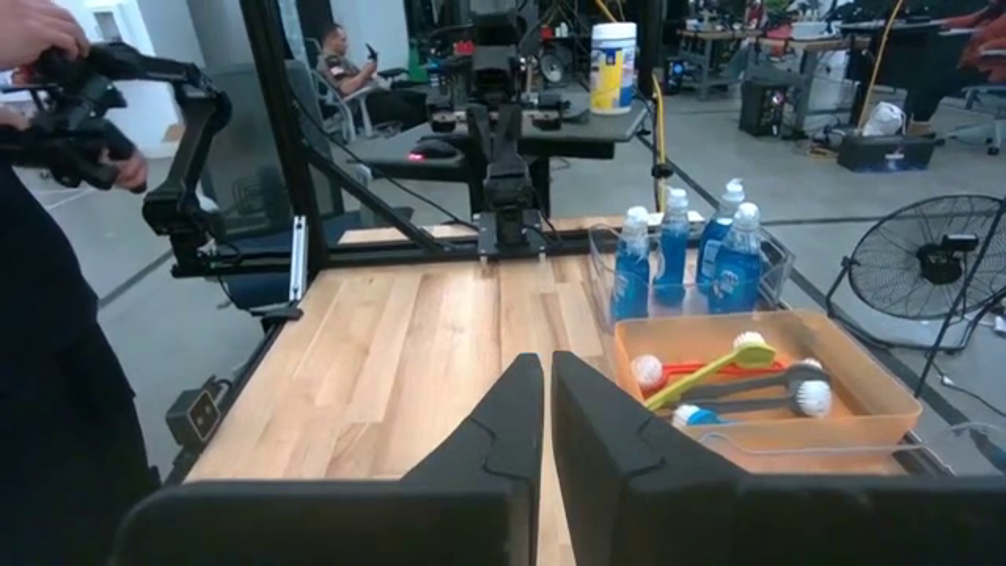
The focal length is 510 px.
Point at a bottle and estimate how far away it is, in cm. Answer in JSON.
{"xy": [739, 258], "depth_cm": 67.0}
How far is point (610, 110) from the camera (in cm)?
131.2
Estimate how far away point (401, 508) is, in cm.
3.5
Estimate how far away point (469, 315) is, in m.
0.781
